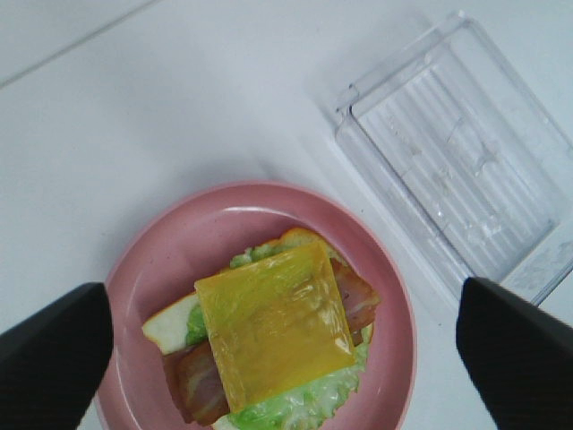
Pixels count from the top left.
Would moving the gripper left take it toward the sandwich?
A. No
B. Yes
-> B. Yes
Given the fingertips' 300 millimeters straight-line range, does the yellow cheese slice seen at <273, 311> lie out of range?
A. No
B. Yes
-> A. No
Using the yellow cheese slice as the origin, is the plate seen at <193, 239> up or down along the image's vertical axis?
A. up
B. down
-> A. up
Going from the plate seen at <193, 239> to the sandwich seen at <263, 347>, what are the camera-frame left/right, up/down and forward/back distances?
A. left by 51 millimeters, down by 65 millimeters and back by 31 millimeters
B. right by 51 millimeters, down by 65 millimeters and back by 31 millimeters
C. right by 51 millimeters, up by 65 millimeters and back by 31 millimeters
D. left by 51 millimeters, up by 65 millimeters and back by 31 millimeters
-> B. right by 51 millimeters, down by 65 millimeters and back by 31 millimeters
